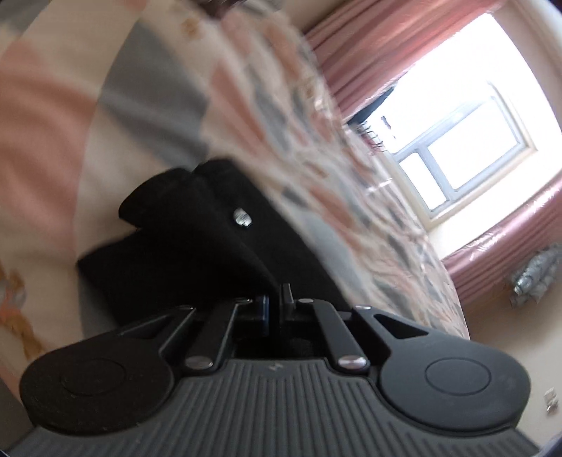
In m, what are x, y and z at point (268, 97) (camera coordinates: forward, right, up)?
(0.447, -0.027, 0.245)

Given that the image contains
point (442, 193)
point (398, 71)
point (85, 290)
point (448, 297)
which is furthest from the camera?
point (442, 193)

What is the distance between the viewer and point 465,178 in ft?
5.89

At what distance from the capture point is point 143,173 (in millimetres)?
196

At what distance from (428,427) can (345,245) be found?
0.39m

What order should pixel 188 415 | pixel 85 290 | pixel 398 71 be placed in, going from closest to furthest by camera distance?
pixel 188 415 < pixel 85 290 < pixel 398 71

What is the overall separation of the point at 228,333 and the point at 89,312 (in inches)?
4.43

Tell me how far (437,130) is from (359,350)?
225.9cm

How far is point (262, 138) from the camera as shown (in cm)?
37.2

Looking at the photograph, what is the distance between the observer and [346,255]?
0.39 metres

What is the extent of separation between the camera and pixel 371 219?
0.62 m

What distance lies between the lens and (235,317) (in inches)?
3.51

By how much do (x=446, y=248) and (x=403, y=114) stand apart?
1.12m

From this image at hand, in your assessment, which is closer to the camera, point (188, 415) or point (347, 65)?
point (188, 415)

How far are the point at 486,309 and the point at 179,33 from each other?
7.710ft

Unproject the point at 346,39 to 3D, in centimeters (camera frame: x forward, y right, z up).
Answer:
(117.4, 36.5, 108.3)

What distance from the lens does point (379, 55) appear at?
1167mm

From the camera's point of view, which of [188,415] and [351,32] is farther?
[351,32]

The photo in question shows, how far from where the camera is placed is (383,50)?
3.775 ft

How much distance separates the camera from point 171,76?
0.23 meters

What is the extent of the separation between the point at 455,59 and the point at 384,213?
184.5 centimetres

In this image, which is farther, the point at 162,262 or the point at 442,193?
the point at 442,193

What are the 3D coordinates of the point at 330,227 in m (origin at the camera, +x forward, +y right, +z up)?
(0.400, 0.075, 0.001)
